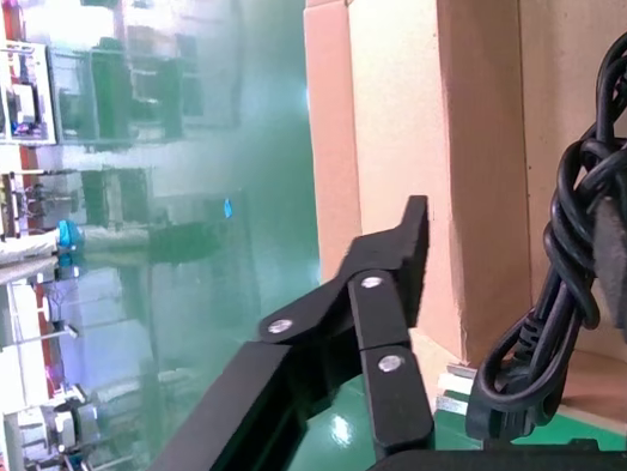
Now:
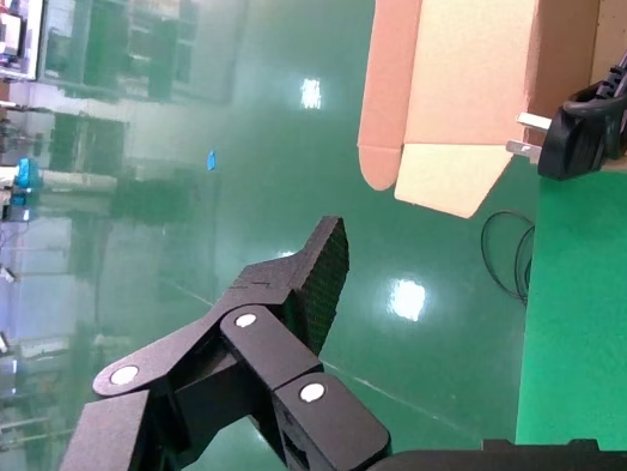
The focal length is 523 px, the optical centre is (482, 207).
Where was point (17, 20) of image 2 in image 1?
[28, 88]
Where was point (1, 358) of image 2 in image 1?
[82, 407]
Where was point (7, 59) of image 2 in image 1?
[28, 127]
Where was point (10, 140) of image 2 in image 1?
[47, 203]
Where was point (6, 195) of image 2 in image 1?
[54, 260]
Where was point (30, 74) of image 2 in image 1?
[50, 139]
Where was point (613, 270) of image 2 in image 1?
hidden
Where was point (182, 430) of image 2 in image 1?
on the gripper
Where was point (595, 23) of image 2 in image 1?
[524, 195]
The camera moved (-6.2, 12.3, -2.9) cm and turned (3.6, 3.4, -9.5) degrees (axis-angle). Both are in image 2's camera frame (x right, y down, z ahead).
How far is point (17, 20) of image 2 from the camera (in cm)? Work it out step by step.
Match in image 1: (28, 88)
Lens distortion: too large to triangulate
Estimated depth ~ 379.5 cm
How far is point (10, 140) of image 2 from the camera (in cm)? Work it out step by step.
Match in image 1: (47, 203)
Lens distortion: too large to triangulate
Estimated depth ~ 394.7 cm
